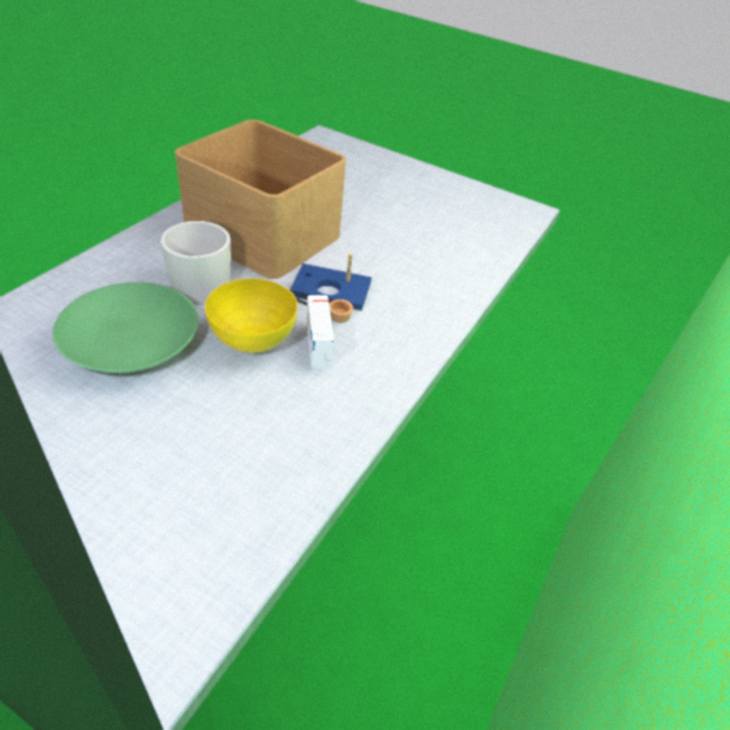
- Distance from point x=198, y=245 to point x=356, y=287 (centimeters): 23 centimetres
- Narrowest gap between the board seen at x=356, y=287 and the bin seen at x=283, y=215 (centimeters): 1 centimetre
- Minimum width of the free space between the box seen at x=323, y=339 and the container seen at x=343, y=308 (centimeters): 1 centimetre
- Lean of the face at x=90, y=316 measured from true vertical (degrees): 55°
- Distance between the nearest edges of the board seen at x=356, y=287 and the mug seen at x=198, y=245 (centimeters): 9 centimetres
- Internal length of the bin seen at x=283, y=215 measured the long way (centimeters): 19 centimetres
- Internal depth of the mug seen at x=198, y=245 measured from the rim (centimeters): 8 centimetres
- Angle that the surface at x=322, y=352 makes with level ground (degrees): 90°
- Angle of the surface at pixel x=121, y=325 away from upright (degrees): 89°
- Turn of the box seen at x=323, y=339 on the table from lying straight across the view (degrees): 82°
